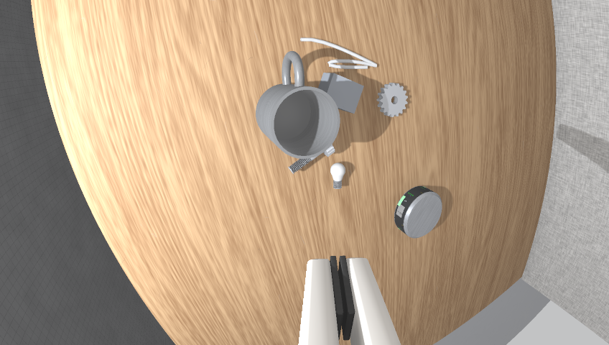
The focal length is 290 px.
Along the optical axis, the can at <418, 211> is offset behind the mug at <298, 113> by 3.3 in.
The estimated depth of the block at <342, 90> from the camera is 13.2 in.
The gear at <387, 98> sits 15.1 in from the camera.
